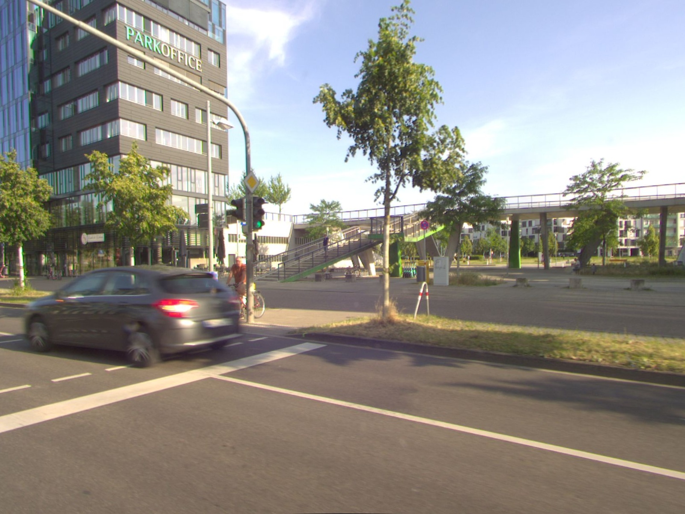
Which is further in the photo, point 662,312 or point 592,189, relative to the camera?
point 592,189

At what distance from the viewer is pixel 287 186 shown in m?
65.4

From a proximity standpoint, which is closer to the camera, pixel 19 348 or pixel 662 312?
pixel 19 348

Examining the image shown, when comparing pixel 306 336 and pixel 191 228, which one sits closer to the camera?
pixel 306 336

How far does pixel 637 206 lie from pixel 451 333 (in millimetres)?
37783

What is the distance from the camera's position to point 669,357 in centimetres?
623

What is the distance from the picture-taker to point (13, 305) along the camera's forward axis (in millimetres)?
15361

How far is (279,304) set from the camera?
654 inches

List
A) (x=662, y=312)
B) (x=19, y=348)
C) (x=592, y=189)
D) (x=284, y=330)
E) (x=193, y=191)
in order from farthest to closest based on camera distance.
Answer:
(x=193, y=191) > (x=592, y=189) > (x=662, y=312) > (x=284, y=330) > (x=19, y=348)

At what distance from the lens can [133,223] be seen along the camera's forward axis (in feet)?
46.2

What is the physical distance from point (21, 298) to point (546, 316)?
1880 cm

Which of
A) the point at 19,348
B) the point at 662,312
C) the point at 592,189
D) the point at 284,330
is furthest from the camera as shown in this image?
the point at 592,189

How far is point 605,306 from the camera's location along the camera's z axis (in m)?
14.1

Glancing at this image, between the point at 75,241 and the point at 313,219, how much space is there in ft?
81.4

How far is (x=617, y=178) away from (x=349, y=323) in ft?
103

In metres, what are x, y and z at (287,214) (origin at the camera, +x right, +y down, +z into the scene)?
(-7.58, -5.60, 58.06)

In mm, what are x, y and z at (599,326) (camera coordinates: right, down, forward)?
(6614, 1722, 10794)

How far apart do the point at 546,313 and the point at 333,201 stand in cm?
3635

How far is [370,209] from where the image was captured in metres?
52.2

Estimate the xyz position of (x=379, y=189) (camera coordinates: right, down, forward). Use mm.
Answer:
(871, -1505, 9757)

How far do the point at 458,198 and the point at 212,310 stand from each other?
22983 mm

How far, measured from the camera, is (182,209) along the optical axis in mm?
15728

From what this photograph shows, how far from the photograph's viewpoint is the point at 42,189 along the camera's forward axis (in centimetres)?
1888
